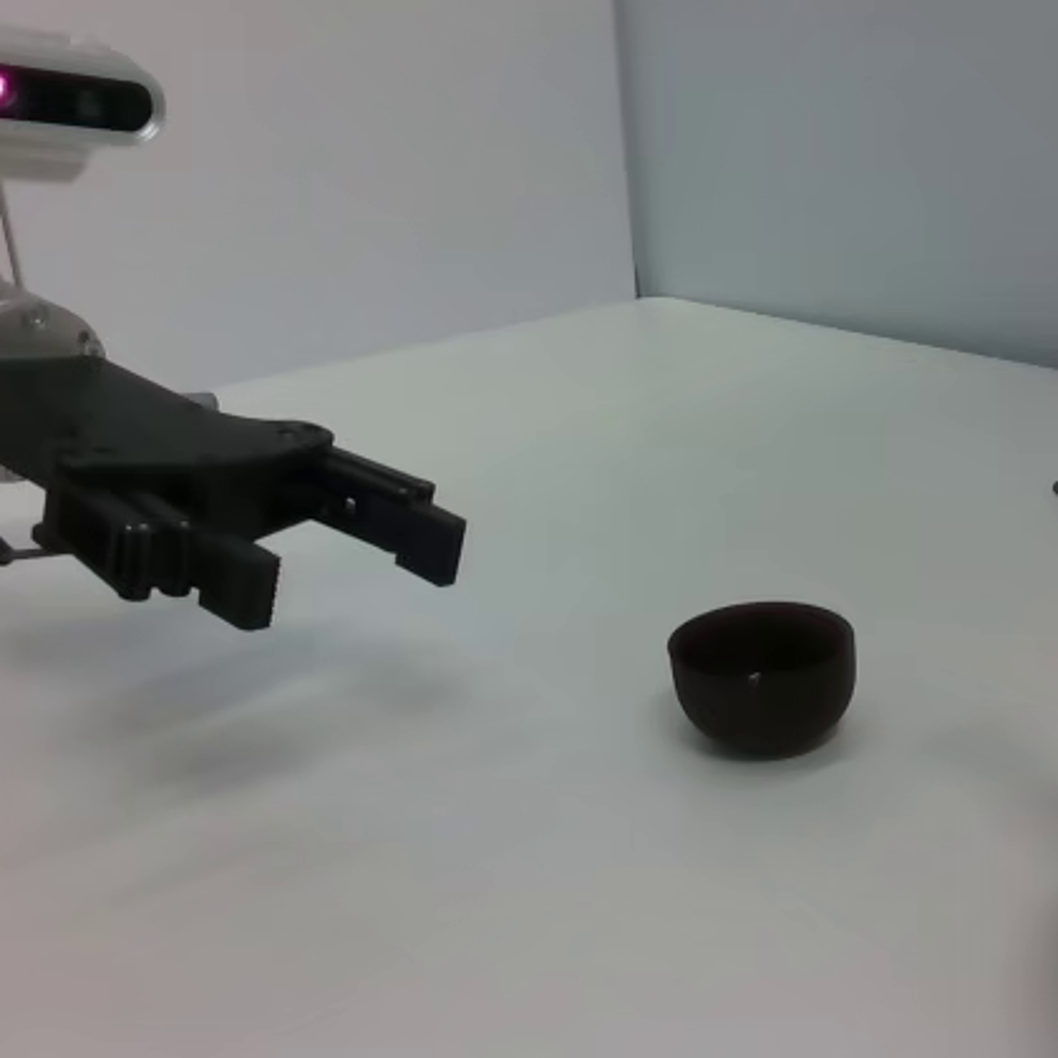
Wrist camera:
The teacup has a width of 4.9 centimeters.
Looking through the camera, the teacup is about 43.1 centimeters away.
